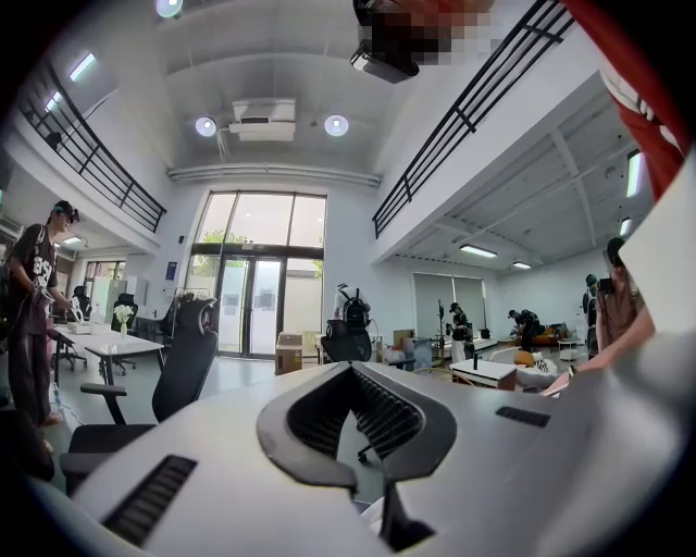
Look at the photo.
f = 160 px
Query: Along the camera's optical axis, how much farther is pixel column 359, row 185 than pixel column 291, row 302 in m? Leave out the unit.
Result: 0.7
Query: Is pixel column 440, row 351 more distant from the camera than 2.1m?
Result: Yes.
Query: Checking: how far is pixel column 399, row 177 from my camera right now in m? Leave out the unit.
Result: 3.2
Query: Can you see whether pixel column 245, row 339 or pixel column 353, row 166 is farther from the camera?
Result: pixel column 353, row 166
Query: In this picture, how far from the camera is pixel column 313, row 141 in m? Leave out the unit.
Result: 3.9
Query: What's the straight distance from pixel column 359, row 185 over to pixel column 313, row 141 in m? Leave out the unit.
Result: 1.9
